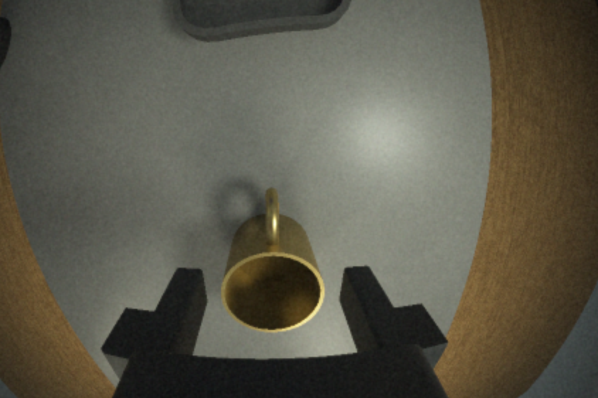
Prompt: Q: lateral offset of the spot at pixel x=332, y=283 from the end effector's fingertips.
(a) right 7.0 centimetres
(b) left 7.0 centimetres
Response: a

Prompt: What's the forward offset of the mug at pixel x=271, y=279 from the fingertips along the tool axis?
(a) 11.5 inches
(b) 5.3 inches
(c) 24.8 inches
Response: b

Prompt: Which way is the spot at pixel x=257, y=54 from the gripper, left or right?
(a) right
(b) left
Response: b

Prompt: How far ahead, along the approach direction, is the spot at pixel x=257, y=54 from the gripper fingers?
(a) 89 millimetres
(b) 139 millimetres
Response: b

